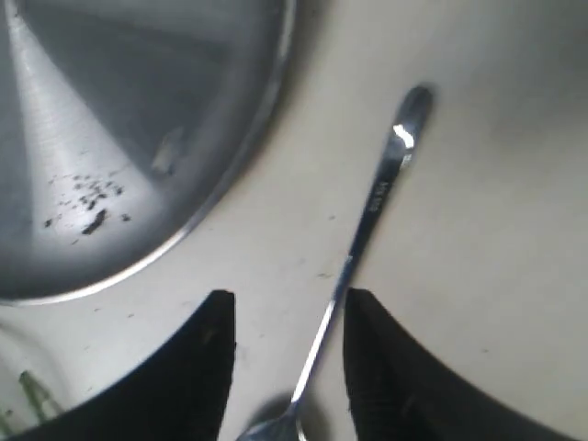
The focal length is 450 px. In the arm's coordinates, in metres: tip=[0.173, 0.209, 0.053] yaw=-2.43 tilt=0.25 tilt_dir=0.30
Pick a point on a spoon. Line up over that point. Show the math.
Spoon: pixel (285, 427)
Going straight down, the gripper lands at: (326, 241)
Error right in the picture ≈ -0.013 m
Error up in the picture ≈ -0.087 m
Picture right, in the arm's axes = (cos(yaw), sin(yaw)) = (cos(-2.43), sin(-2.43)) = (-0.757, -0.653)
Picture up, in the arm's axes = (-sin(yaw), cos(yaw)) = (0.653, -0.757)
Move = error right × picture right + error up × picture up = -0.013 × (-0.757, -0.653) + (-0.087) × (0.653, -0.757) = (-0.047, 0.074) m
Goal = tip + move = (0.173, 0.209) + (-0.047, 0.074) = (0.126, 0.283) m
Distance to move = √((-0.047)² + 0.074²) = 0.088 m
Lined up already (within 0.02 m)? 0.088 ≥ 0.02, so no
